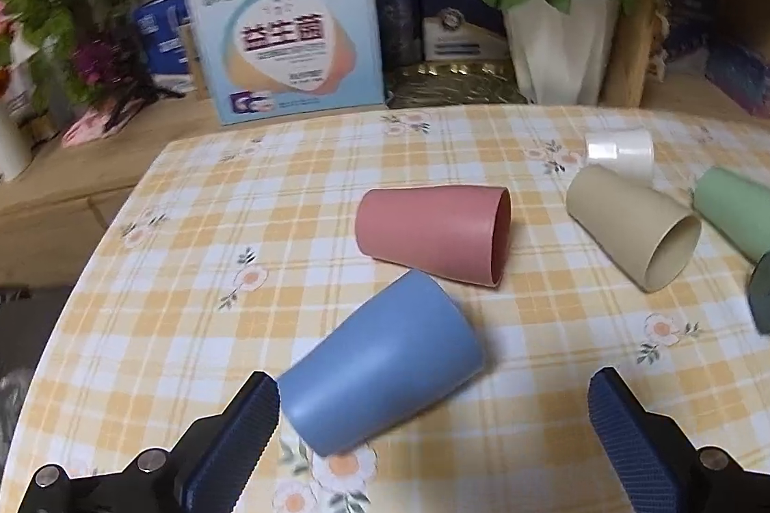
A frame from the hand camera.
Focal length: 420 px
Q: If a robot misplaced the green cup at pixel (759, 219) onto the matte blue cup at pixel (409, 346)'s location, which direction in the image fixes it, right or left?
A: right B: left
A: A
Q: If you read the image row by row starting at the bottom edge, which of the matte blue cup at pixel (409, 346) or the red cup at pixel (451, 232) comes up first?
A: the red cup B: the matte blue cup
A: B
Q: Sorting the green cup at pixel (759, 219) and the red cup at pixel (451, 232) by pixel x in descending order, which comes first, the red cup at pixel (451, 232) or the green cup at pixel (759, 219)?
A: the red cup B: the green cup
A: B
